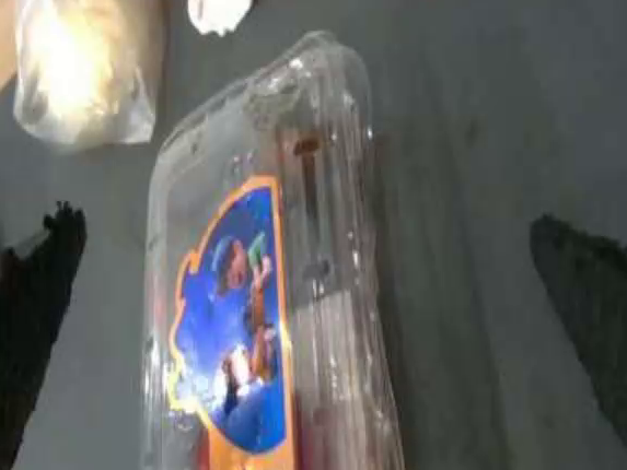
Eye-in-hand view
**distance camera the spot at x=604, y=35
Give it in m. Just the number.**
0.175

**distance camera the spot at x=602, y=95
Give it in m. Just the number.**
0.172

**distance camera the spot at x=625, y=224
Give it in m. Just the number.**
0.161

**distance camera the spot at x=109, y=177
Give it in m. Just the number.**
0.290

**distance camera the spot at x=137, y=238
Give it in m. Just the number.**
0.266

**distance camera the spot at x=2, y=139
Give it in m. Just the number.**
0.393

